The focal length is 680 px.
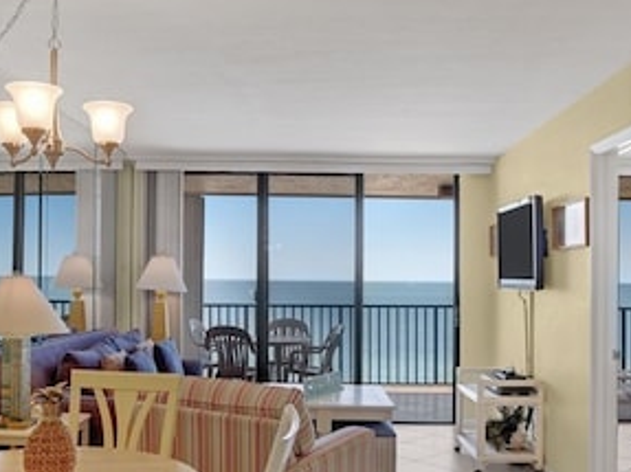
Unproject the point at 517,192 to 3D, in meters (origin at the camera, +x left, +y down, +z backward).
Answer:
(-1.64, -0.35, -5.65)

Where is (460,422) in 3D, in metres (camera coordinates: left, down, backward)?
(-1.22, 1.59, -5.74)

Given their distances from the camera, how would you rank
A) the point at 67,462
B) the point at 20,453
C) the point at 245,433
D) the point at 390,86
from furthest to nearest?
the point at 390,86 > the point at 245,433 > the point at 20,453 > the point at 67,462

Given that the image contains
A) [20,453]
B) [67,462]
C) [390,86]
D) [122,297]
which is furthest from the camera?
[122,297]

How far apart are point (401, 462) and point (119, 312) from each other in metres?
2.89

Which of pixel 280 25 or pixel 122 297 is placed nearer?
pixel 280 25

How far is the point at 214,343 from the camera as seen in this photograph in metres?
6.25

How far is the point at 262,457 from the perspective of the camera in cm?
267

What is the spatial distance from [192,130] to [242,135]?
1.28 feet

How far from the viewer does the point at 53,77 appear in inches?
98.7

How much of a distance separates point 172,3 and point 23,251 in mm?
1983

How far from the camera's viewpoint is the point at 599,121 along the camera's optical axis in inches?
154

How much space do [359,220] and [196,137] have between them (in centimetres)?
197

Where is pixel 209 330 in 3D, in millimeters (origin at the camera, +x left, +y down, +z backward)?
(977, 878, -6218)

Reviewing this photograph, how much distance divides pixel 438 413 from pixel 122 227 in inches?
141

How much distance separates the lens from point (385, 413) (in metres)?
4.60

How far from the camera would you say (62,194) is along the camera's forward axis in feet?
15.7

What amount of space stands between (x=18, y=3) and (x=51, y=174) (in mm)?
1880

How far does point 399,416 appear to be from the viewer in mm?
6666

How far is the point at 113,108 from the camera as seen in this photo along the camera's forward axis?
262 centimetres

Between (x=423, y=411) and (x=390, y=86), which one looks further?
(x=423, y=411)

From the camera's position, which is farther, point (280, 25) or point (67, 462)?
point (280, 25)

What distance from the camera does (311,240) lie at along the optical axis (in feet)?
22.6
